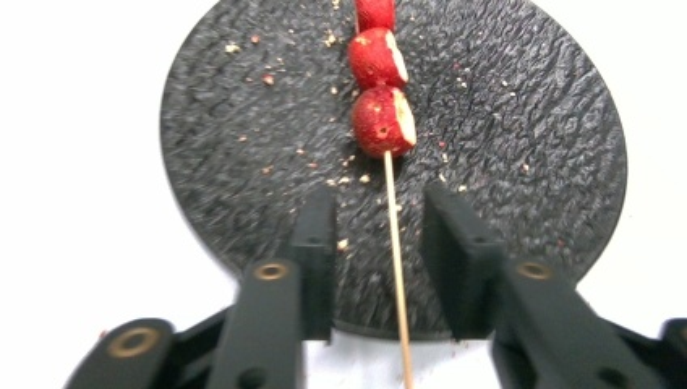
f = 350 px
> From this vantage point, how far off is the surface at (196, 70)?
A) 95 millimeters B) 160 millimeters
B)
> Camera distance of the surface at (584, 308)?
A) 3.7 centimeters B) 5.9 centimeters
B)
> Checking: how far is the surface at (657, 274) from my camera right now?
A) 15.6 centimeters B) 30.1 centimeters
A)
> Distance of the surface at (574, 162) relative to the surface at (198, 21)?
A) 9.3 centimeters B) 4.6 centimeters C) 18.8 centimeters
C)
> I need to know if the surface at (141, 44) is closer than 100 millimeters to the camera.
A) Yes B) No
B)
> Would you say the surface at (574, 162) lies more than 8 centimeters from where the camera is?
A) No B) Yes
B)
